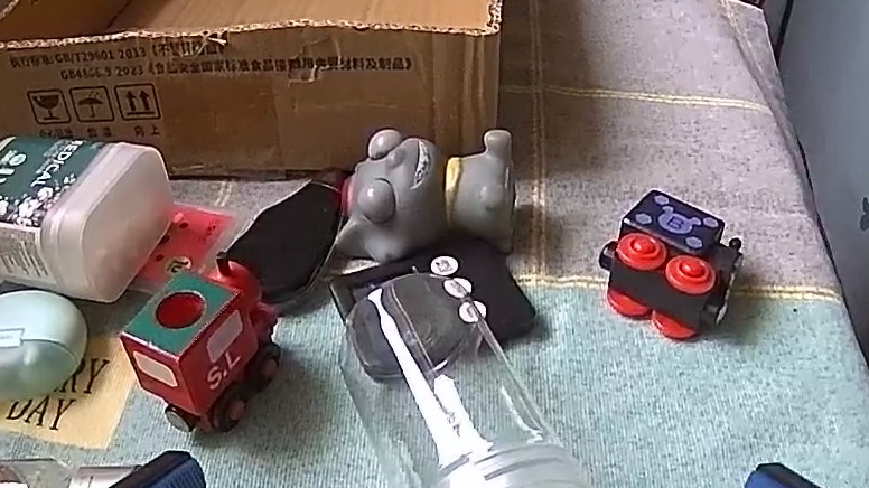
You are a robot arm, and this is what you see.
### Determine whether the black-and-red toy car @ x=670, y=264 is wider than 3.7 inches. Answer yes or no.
No.

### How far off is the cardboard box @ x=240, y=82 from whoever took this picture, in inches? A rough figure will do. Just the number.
14

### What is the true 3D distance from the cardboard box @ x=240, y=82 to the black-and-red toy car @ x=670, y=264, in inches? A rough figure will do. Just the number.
8

